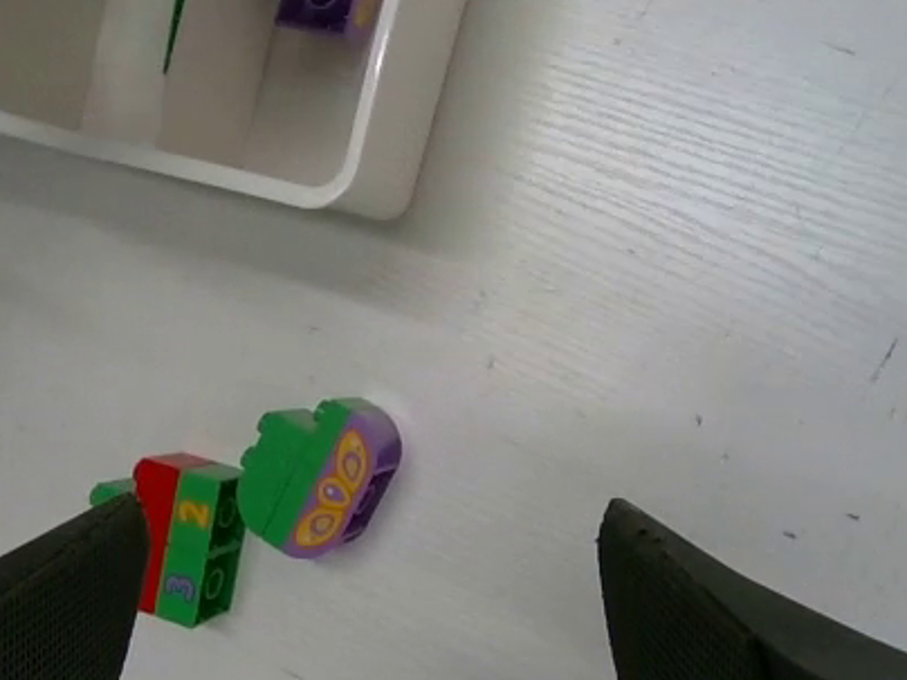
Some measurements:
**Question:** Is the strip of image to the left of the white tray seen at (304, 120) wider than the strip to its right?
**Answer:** no

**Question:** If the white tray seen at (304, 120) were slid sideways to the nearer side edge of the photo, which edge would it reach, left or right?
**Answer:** left

